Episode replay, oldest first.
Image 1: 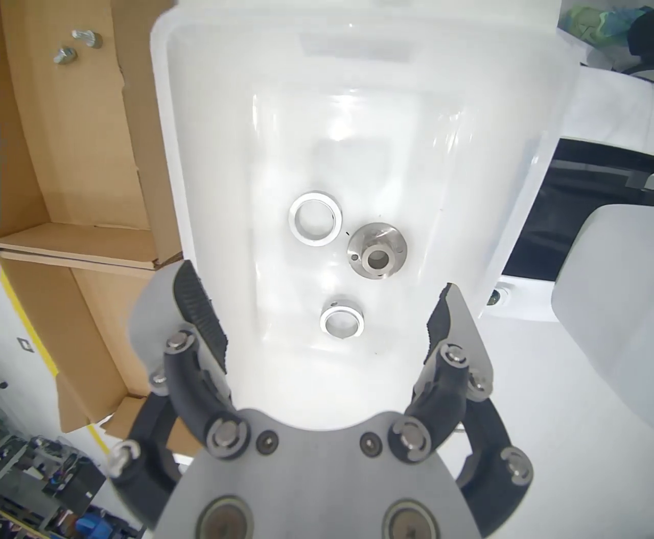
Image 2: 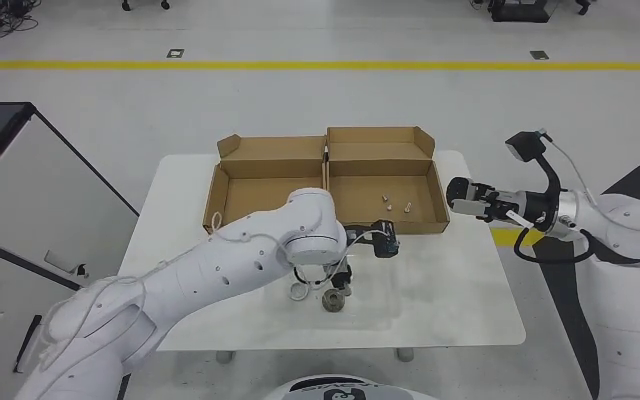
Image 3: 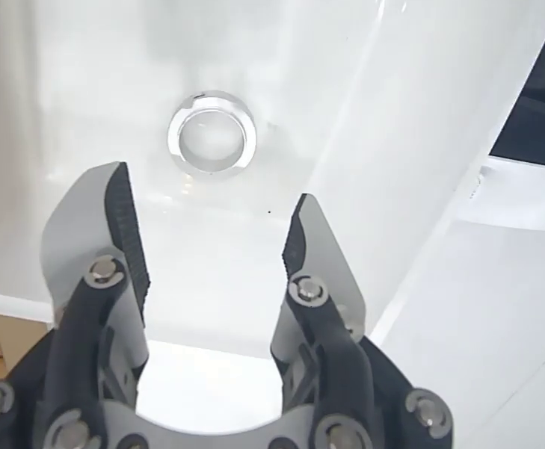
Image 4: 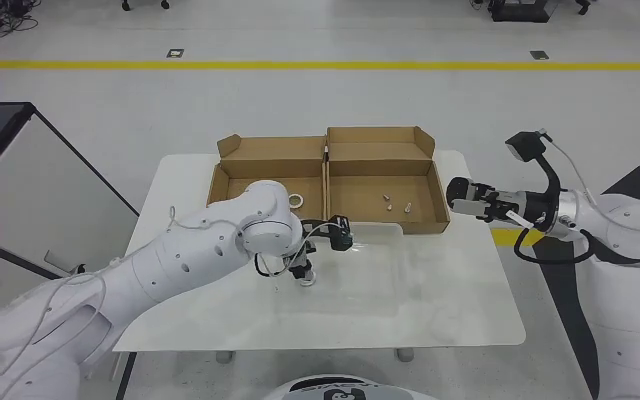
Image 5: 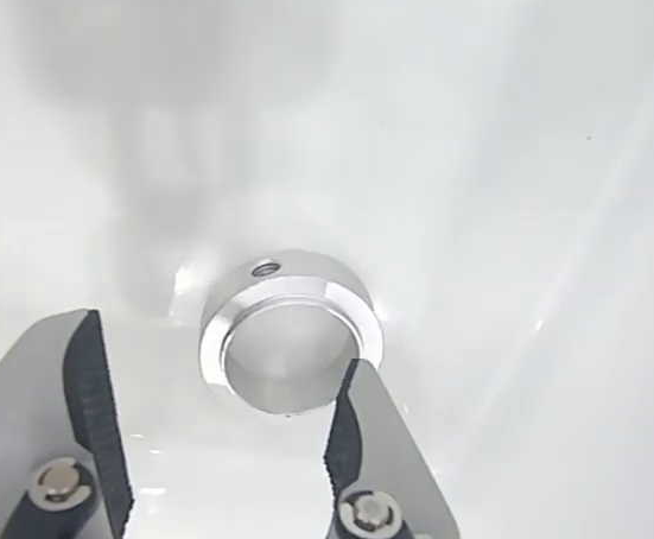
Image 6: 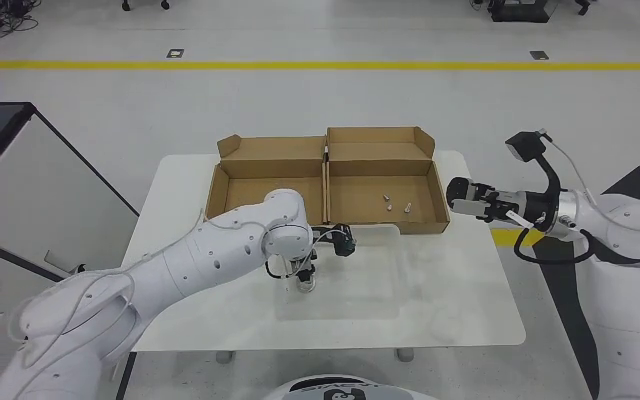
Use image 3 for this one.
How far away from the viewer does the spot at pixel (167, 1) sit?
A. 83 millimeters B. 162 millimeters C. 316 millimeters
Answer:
B
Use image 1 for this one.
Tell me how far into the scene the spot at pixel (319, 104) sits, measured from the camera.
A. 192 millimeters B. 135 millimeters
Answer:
A
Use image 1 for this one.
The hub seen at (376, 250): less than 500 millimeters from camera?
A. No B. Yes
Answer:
B
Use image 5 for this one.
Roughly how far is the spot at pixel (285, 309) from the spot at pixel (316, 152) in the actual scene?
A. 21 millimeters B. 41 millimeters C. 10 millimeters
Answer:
B
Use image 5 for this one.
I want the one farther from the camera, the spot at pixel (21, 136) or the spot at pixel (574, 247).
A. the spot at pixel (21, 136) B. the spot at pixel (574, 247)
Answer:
B
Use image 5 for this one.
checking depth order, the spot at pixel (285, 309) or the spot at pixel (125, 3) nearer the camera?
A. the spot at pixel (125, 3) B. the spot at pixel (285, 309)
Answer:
A
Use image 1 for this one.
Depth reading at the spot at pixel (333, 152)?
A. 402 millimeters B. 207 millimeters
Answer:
B
